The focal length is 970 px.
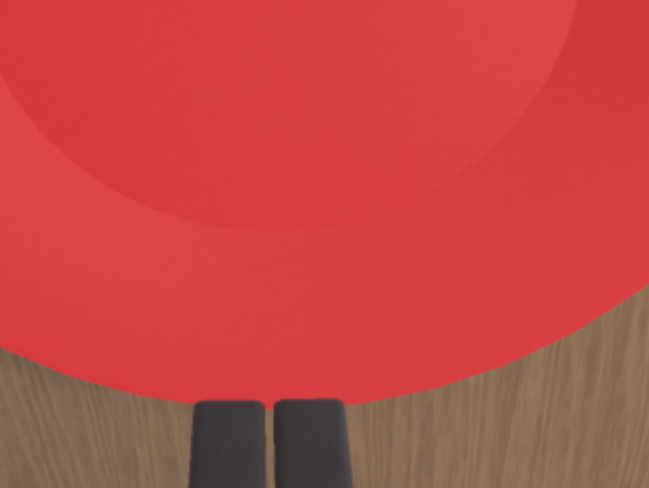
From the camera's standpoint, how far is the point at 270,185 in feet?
0.875

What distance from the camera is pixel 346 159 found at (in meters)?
0.263

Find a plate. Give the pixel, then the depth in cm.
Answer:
(272, 20), 23.5 cm

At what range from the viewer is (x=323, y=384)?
294 millimetres

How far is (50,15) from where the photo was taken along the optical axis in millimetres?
230

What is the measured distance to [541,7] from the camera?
0.777 ft

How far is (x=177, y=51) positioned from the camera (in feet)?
0.782

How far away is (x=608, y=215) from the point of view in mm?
265

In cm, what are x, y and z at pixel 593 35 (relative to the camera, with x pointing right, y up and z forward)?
(6.6, 5.1, 24.1)

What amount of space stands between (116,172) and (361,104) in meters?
0.069

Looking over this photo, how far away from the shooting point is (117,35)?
23.4 centimetres

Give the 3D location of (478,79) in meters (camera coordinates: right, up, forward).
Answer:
(0.039, 0.042, 0.249)
